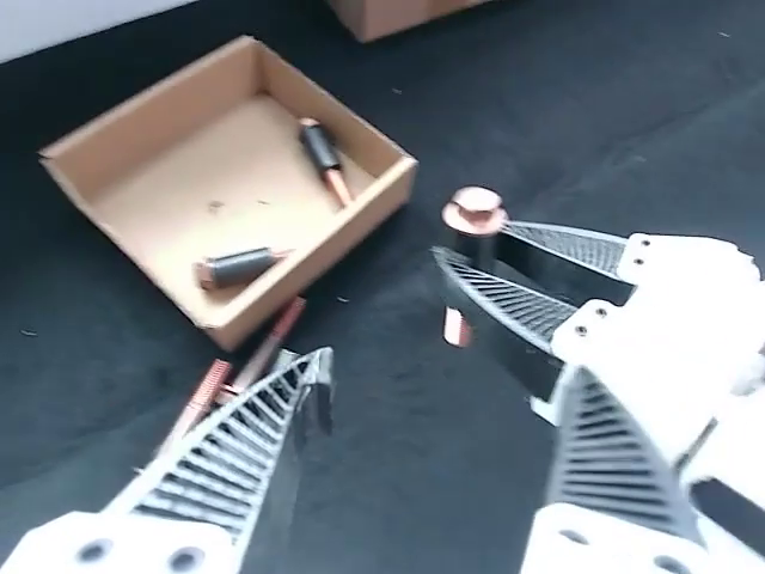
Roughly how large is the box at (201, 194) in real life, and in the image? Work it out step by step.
Physical span ≈ 15.3 cm
Endpoints: (130, 257), (323, 89)
Span in the image = √((323 - 130)² + (257 - 89)²) = 256 px
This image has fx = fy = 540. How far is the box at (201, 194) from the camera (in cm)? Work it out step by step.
Distance from the camera = focal length · physical span / span in the image = 540 · 15.3 / 256 = 32.3 cm
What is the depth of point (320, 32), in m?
0.424
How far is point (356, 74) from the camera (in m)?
0.408
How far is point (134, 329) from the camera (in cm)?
29.9
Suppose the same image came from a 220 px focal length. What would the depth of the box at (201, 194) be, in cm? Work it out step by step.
Distance from the camera = focal length · physical span / span in the image = 220 · 15.3 / 256 = 13.1 cm
